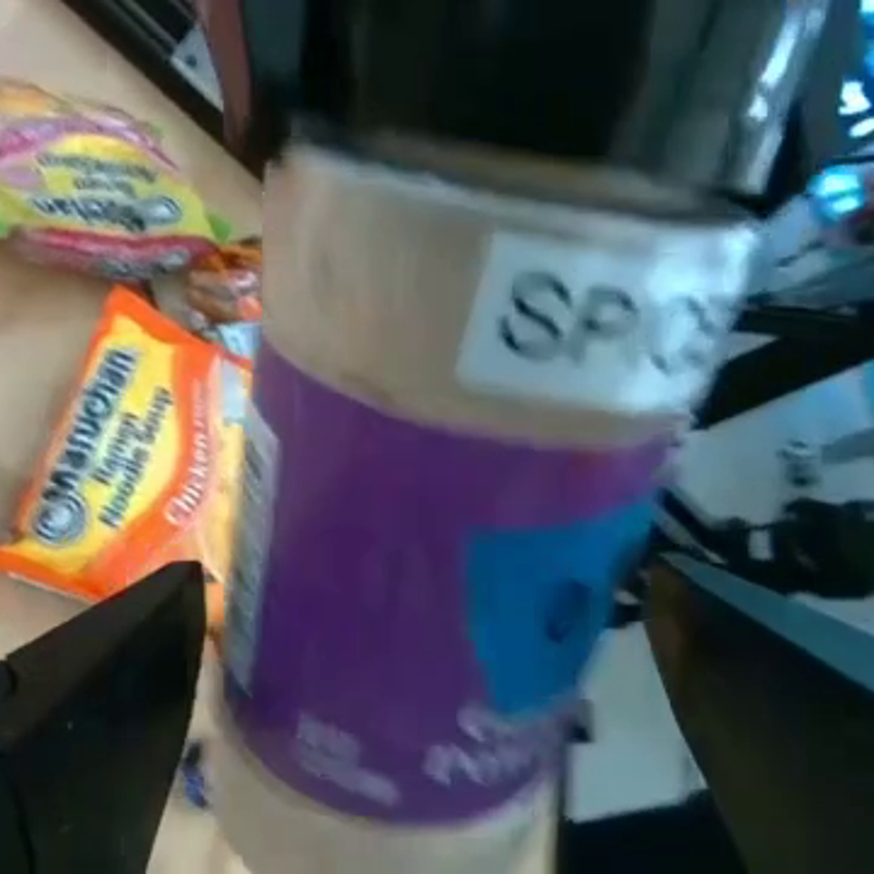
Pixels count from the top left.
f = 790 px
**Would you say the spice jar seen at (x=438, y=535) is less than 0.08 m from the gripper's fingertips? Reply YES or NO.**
YES

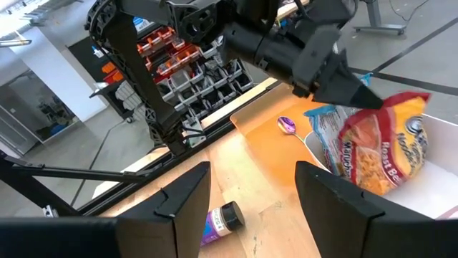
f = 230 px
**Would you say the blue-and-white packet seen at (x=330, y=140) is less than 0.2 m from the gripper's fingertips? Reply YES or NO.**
NO

